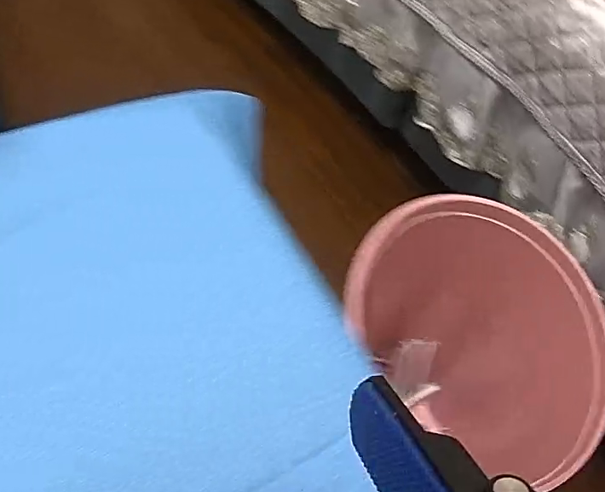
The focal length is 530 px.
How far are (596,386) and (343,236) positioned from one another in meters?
0.43

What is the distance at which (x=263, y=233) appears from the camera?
334 millimetres

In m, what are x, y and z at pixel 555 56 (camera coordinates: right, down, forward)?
(0.282, -0.191, 0.490)

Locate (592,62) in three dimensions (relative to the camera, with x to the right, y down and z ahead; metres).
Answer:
(0.310, -0.176, 0.455)

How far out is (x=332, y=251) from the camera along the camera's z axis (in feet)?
2.37

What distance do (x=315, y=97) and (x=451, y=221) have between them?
515 millimetres

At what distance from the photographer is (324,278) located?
2.284 ft

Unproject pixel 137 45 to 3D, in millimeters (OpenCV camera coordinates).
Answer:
(-294, -378, 897)

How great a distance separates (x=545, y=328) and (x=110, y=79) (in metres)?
0.77

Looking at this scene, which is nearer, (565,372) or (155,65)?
(565,372)

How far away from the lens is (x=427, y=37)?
62.2cm

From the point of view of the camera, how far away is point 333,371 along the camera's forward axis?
0.29m

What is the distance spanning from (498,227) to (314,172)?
1.280ft

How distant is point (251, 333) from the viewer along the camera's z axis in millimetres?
295

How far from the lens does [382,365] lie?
0.61 meters

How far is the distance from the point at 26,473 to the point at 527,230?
16.78 inches

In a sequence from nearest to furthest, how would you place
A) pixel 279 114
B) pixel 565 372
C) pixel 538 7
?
pixel 565 372
pixel 538 7
pixel 279 114

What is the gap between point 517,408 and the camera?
1.599ft

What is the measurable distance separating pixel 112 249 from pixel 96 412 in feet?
0.33

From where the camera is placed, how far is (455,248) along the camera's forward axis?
476mm

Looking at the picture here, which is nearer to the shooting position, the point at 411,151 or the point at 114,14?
the point at 411,151

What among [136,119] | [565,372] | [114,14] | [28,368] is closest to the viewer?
[28,368]

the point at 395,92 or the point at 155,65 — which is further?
the point at 155,65
